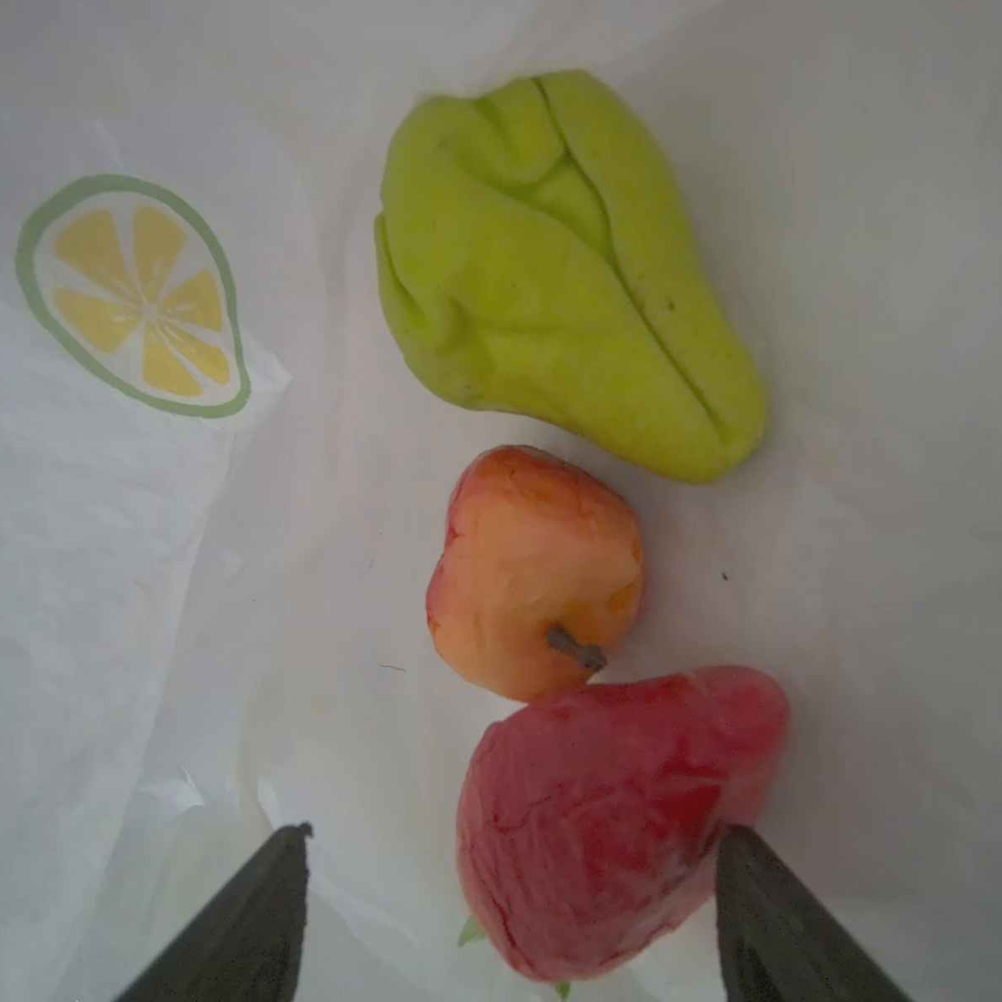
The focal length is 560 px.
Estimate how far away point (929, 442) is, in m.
0.088
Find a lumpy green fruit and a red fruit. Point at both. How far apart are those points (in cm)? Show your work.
Lumpy green fruit: pixel (553, 311), depth ≈ 9.8 cm
Red fruit: pixel (597, 847), depth ≈ 8.2 cm
Difference in the image plane ≈ 7.8 cm
Depth difference = 9.8 - 8.2 = 1.6 cm
Distance = sqrt(difference in the image plane^2 + depth difference^2) = sqrt(7.8^2 + 1.6^2) = 8.0 cm
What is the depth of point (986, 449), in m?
0.083
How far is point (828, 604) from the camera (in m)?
0.100
